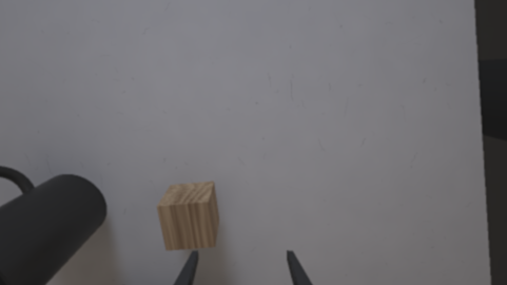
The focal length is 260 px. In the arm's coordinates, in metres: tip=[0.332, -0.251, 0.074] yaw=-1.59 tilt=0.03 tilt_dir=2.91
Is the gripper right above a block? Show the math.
Block: at (189, 215)
Going straight down, the gripper lands at: (242, 195)
Offset right in the image ≈ -0.045 m
Offset up in the image ≈ 0.003 m
Image right, in the arm's axes = (cos(yaw), sin(yaw)) = (cos(-1.59), sin(-1.59)) = (-0.019, -1.000)
Image up, in the arm's axes = (-sin(yaw), cos(yaw)) = (1.000, -0.019)
Move = offset right × image right + offset up × image up = -0.045 × (-0.019, -1.000) + 0.003 × (1.000, -0.019) = (0.004, 0.045) m
New position = tip + move = (0.332, -0.251) + (0.004, 0.045) = (0.336, -0.206) m
Distance to move = √(0.004² + 0.045²) = 0.045 m
Lined up (within 0.02 m)? 0.045 ≥ 0.02, so no
